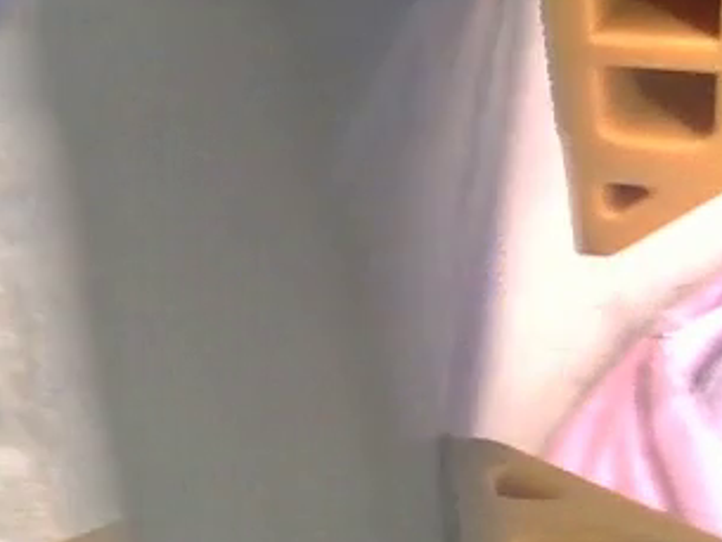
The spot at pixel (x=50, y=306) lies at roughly 0.230 m from the camera.
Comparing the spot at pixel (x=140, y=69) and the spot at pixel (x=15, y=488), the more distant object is the spot at pixel (x=15, y=488).
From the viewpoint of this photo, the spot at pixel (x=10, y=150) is 0.238 m away.
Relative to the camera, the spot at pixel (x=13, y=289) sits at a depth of 0.226 m.
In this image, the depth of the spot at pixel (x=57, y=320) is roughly 0.229 m.
